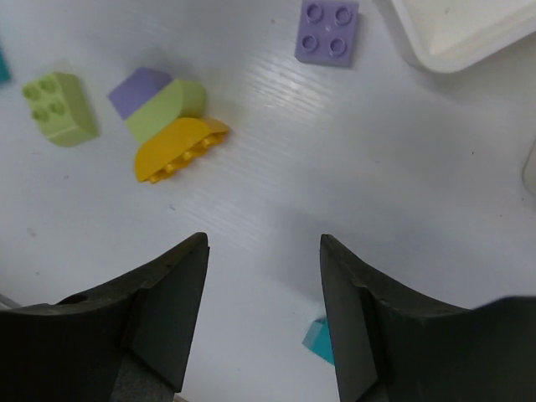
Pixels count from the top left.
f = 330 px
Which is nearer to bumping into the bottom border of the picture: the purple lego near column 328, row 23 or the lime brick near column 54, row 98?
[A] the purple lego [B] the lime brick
B
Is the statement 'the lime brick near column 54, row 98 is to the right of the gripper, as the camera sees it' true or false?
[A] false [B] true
A
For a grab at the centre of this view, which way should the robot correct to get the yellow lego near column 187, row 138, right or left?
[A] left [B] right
A
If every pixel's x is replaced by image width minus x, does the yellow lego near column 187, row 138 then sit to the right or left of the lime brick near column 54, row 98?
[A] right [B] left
B
